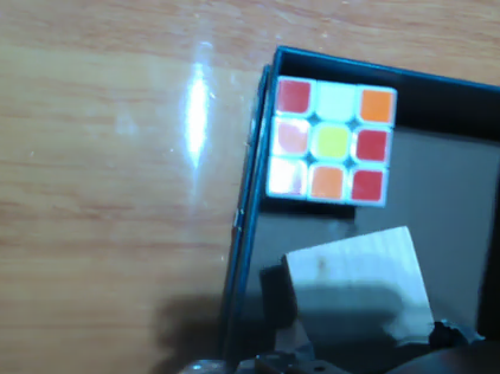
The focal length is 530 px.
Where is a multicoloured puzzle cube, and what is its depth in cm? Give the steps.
Position in the image: (333, 123)
Opposite edges: (271, 136), (390, 148)
Span in the image = sqrt((390 - 271)^2 + (148 - 136)^2) = 120 px
Physical span: about 5.6 cm
Distance = focal length * physical span / span in the image = 530 * 5.6 / 120 = 24.7 cm
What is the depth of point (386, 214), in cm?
30.9
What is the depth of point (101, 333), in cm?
29.2
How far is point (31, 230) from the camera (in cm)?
28.5
